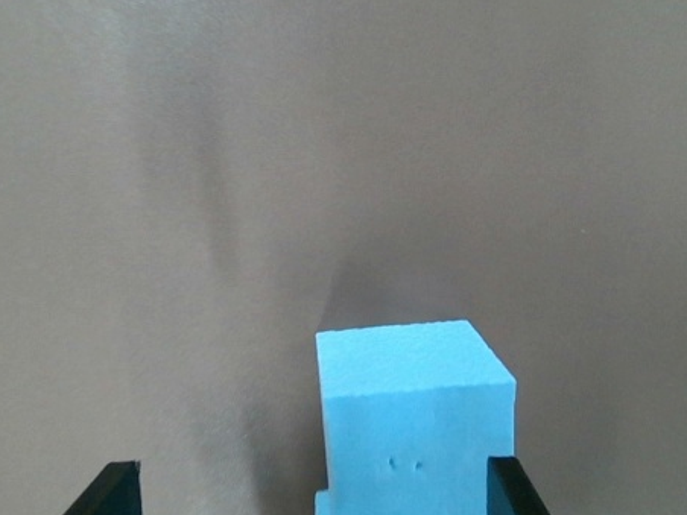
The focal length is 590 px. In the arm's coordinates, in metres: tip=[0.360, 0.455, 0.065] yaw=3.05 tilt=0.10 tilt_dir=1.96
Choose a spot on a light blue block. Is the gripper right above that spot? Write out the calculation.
Light blue block: at (418, 397)
Going straight down, the gripper lands at: (315, 373)
Gap right in the image ≈ 0.030 m
Gap up in the image ≈ 0.018 m (measured parallel to the ground, though from here the point appears below the landing spot)
Image right, in the arm's axes = (cos(yaw), sin(yaw)) = (cos(3.05), sin(3.05)) = (-0.996, 0.091)
Image up, in the arm's axes = (-sin(yaw), cos(yaw)) = (-0.091, -0.996)
Move = gap right × image right + gap up × image up = 0.030 × (-0.996, 0.091) + 0.018 × (-0.091, -0.996) = (-0.032, -0.015) m
Goal = tip + move = (0.360, 0.455) + (-0.032, -0.015) = (0.328, 0.440) m
Length of the move = √((-0.032)² + (-0.015)²) = 0.035 m
Lined up (within 0.02 m)? 0.035 ≥ 0.02, so no
